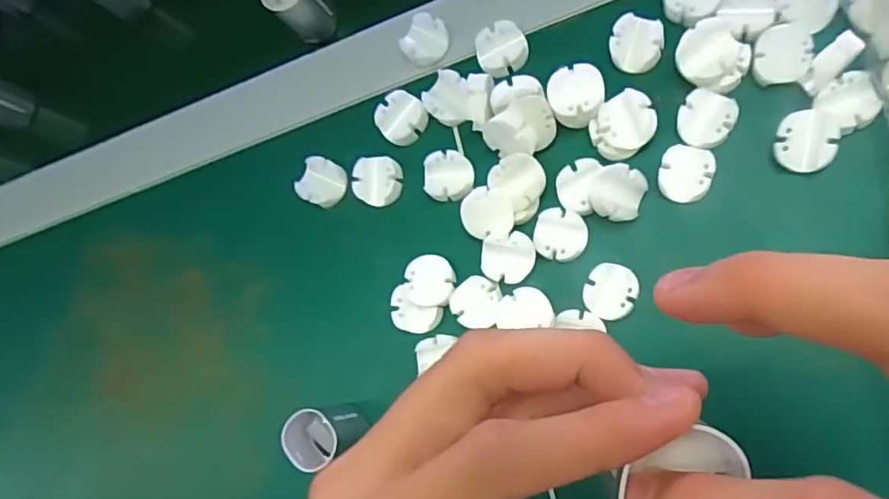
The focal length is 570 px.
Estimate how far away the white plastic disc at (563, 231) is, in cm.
28.9
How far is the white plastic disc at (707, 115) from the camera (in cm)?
27.8
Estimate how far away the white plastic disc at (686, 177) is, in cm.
27.8
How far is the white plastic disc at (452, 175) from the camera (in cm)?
31.0
